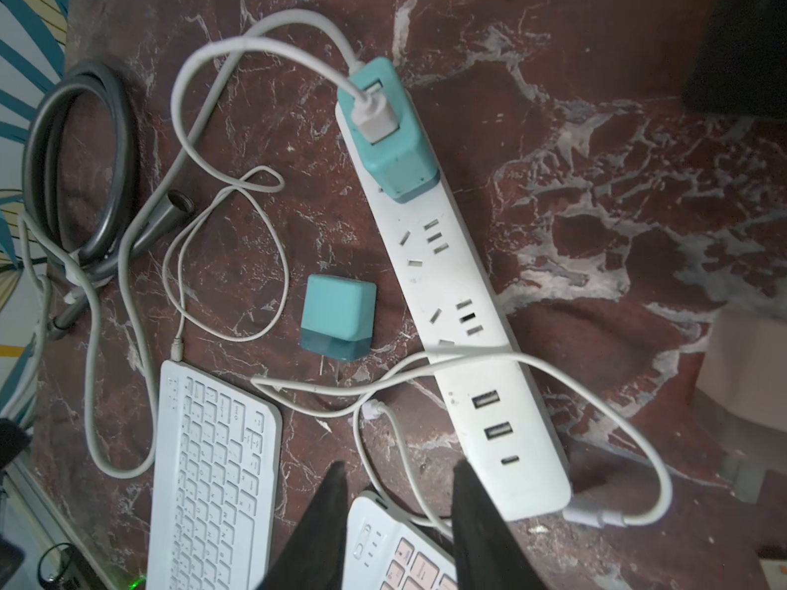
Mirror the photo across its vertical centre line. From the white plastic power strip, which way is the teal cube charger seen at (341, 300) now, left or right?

right

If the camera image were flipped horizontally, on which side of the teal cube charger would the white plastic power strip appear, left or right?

left

